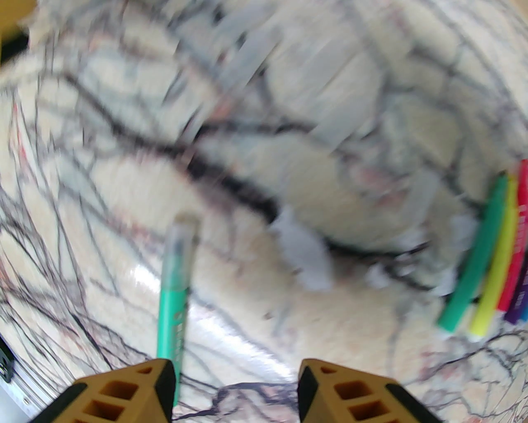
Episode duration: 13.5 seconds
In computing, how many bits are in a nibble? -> Four
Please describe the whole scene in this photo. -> A marbled surface with dark branching veins fills the view, and a gripper's two tan and black fingers reach in from the bottom edge. A green pen with a clear end lies on the left, and a group of colorful markers sits together at the right edge. A small whitish scrap lies near the middle.
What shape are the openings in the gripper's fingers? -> Roughly rectangular
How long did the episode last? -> 13.5 seconds
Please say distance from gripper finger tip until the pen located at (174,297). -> about 2.6 inches
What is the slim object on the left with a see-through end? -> A pen or marker
